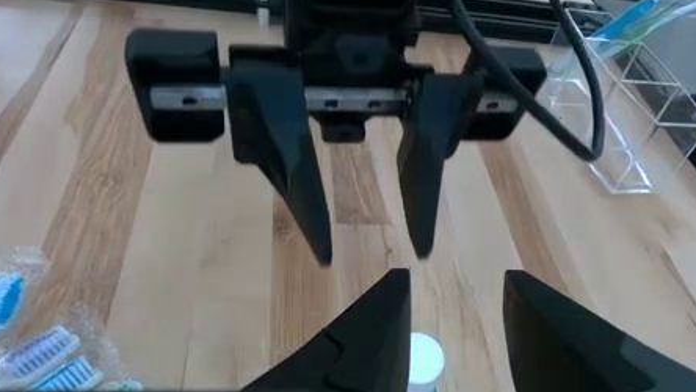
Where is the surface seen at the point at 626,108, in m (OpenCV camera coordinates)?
(0.300, -0.094, 0.517)

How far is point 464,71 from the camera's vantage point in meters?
0.24

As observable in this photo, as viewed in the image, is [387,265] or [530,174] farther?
[530,174]

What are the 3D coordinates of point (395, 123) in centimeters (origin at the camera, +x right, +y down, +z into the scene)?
(4.4, -6.5, 45.3)

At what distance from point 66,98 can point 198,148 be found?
4.49 inches

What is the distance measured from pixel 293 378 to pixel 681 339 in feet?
1.19

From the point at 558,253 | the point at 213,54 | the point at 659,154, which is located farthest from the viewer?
the point at 659,154

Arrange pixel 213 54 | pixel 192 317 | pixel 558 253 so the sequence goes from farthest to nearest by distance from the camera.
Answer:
pixel 558 253
pixel 192 317
pixel 213 54

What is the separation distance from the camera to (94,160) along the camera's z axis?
380mm

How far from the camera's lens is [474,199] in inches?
15.61

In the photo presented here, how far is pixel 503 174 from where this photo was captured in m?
0.42

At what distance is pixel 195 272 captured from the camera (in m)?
0.33

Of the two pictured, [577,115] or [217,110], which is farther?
[577,115]

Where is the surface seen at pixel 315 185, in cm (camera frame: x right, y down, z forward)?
(-1.2, -0.4, 20.2)

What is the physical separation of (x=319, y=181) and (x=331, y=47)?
0.06 m

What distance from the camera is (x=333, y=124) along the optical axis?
25.2 centimetres

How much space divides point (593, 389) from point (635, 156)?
47.2 cm

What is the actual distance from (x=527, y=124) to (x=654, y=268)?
0.587 ft

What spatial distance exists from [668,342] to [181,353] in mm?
310

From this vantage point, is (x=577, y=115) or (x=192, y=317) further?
(x=577, y=115)

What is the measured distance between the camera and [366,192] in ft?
1.27

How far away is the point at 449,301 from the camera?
1.075 feet

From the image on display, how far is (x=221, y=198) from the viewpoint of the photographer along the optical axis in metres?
0.37
